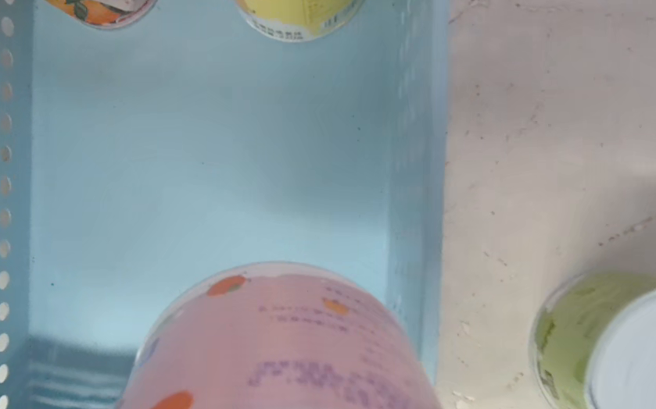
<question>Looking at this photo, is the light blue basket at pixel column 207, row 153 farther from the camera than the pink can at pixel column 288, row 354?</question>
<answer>Yes</answer>
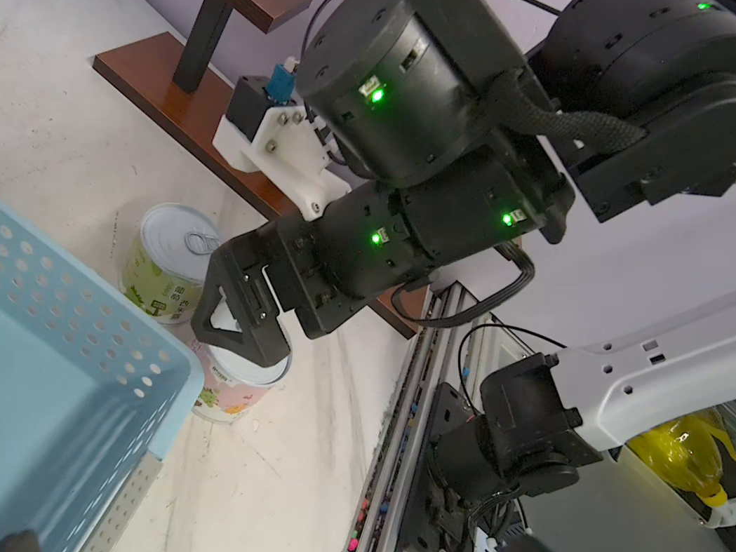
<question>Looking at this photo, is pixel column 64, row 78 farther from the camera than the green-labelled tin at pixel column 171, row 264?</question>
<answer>Yes</answer>
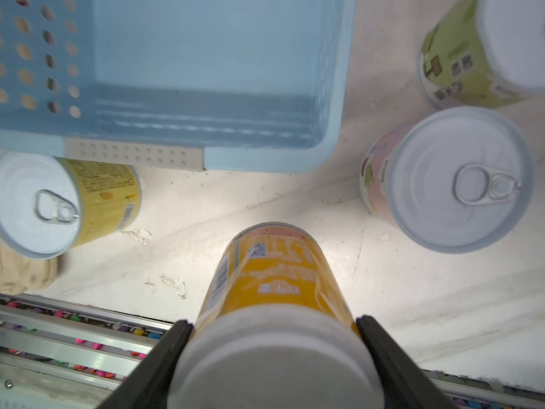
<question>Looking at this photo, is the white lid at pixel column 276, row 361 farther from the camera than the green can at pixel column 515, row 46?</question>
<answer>No</answer>
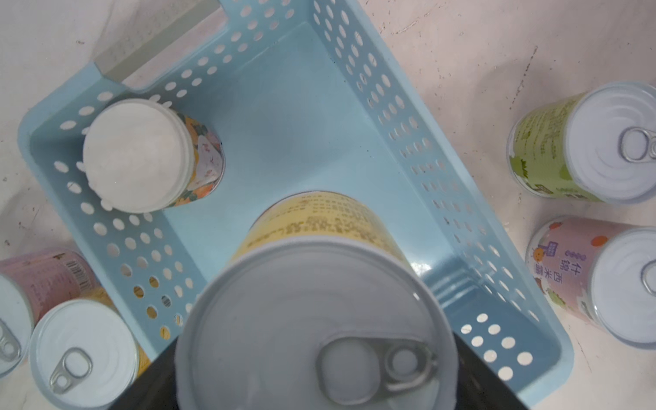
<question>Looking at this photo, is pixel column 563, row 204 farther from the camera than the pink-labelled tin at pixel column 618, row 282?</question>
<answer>Yes</answer>
